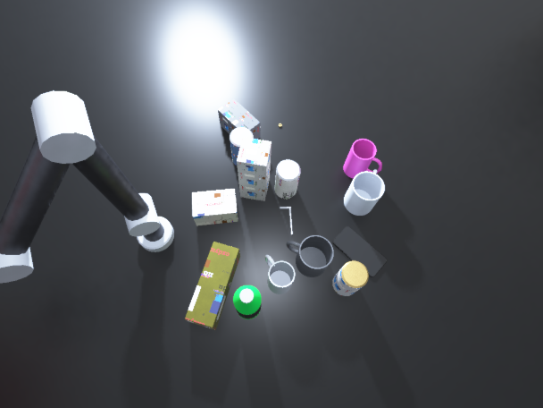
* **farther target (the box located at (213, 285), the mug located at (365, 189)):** The mug
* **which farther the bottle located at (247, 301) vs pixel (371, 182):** Pixel (371, 182)
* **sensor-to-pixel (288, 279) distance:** 96.3 cm
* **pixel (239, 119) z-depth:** 107.5 cm
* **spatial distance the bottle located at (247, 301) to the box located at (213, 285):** 13.8 cm
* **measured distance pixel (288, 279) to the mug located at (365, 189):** 35.7 cm
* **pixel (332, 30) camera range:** 135.0 cm
